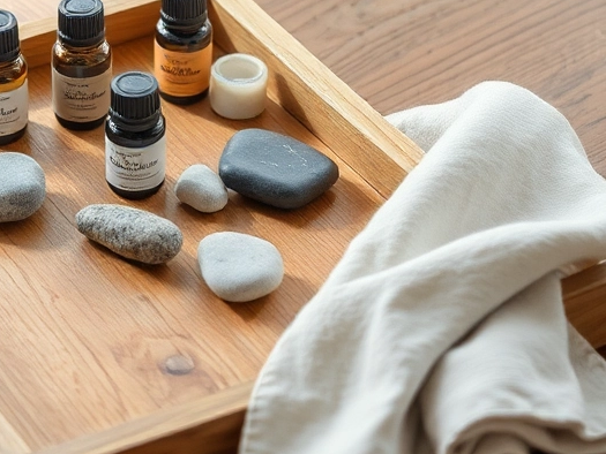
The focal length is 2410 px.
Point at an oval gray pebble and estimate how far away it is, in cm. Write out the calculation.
Pixel: (132, 233)
Opposite edges: (77, 217), (179, 248)
Span in pixels = sqrt((179 - 77)^2 + (248 - 217)^2) = 107 px
Actual span ≈ 5.1 cm
Distance = focal length * actual span / span in pixels = 2410 * 5.1 / 107 = 114.9 cm
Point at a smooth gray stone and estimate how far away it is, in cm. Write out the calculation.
Pixel: (276, 168)
Opposite edges: (222, 154), (333, 183)
Span in pixels = sqrt((333 - 222)^2 + (183 - 154)^2) = 115 px
Actual span ≈ 5.7 cm
Distance = focal length * actual span / span in pixels = 2410 * 5.7 / 115 = 119.5 cm
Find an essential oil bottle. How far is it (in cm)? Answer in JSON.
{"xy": [80, 63], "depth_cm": 121.7}
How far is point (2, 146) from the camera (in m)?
1.23
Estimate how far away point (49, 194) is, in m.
1.20
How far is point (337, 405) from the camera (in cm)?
105.6
